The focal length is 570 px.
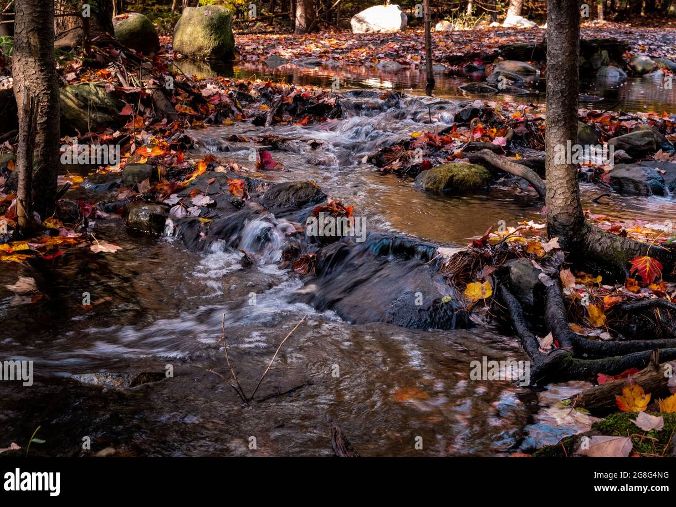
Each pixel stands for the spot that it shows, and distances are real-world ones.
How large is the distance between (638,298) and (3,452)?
3.65m

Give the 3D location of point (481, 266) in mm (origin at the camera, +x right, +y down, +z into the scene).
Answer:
(1047, 97, 4167)

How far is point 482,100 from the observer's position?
12.3 m

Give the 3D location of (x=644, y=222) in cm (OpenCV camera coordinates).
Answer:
(291, -30, 543)

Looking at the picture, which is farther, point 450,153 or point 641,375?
point 450,153

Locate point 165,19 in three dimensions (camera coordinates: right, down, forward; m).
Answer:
(-8.04, -10.89, 26.49)

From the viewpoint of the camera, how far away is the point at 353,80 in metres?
15.7

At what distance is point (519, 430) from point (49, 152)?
4340 millimetres

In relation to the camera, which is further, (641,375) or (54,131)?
(54,131)

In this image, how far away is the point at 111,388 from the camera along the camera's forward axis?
2.98 meters

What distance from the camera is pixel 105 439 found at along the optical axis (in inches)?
100

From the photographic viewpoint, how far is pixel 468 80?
56.1 ft

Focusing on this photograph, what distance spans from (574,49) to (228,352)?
294cm

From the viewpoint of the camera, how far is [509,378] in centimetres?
324

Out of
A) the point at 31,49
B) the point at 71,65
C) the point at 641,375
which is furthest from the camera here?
the point at 71,65

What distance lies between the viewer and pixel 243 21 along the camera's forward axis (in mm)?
29611

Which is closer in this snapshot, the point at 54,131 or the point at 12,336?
the point at 12,336

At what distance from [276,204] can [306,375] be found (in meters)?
3.07

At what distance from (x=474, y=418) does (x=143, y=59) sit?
27.6 feet

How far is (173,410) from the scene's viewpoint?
2.82 meters

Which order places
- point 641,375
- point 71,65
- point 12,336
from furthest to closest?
point 71,65 → point 12,336 → point 641,375

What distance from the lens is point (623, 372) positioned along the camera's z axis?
2.98 m
